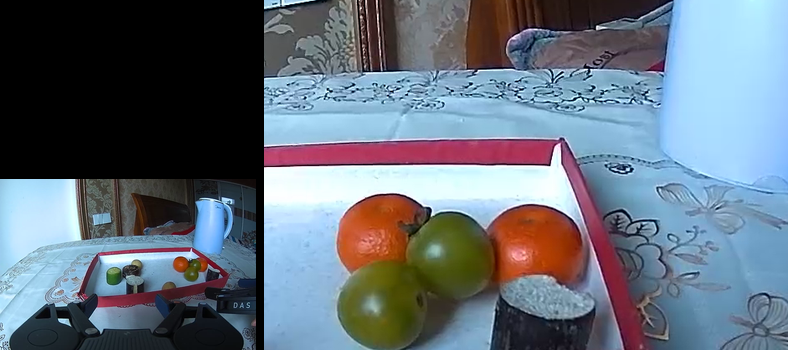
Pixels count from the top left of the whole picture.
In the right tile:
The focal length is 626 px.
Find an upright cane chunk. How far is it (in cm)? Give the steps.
Position in the image: (540, 320)
Edges: (494, 316), (592, 330)
Size in the image = √((592 - 494)² + (330 - 316)²) = 99 px
Real size ≈ 3.3 cm
Distance from the camera = focal length · real size / size in the image = 626 · 3.3 / 99 = 20.9 cm
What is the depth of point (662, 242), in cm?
30.6
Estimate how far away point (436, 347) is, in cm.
23.7
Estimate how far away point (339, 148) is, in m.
0.344
